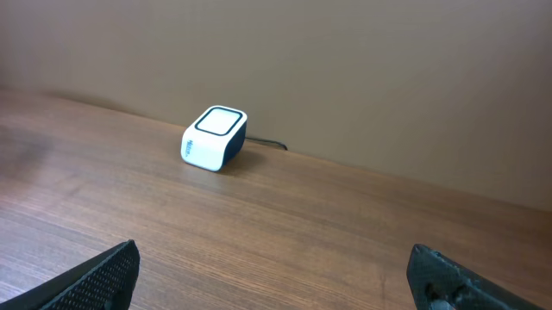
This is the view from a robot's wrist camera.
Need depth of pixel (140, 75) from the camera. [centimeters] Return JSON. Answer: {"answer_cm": 67.9}
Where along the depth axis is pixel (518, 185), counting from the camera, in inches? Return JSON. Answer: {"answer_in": 22.0}
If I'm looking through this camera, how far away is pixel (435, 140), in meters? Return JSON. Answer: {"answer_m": 0.565}
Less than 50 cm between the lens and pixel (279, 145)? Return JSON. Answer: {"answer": false}
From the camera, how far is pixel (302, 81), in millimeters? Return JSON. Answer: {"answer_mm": 587}
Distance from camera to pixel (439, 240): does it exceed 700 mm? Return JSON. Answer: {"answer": false}
